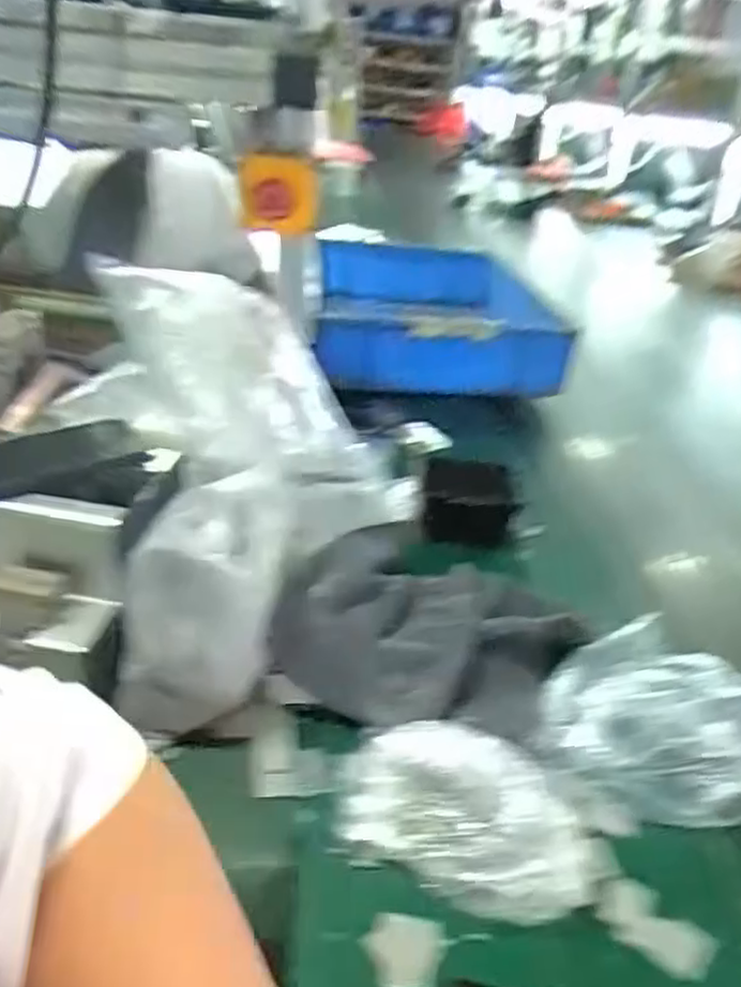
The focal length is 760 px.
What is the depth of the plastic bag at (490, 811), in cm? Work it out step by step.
Endpoints: (346, 758), (602, 884)
Physical size ≈ 18.4 cm
Apparent size = √((602 - 346)² + (884 - 758)²) = 285 px
Distance = focal length · physical size / apparent size = 760 · 18.4 / 285 = 49.1 cm
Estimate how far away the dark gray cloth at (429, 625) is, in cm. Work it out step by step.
Endpoints: (284, 584), (538, 705)
Physical size ≈ 23.6 cm
Apparent size = √((538 - 284)² + (705 - 584)²) = 281 px
Distance = focal length · physical size / apparent size = 760 · 23.6 / 281 = 63.8 cm
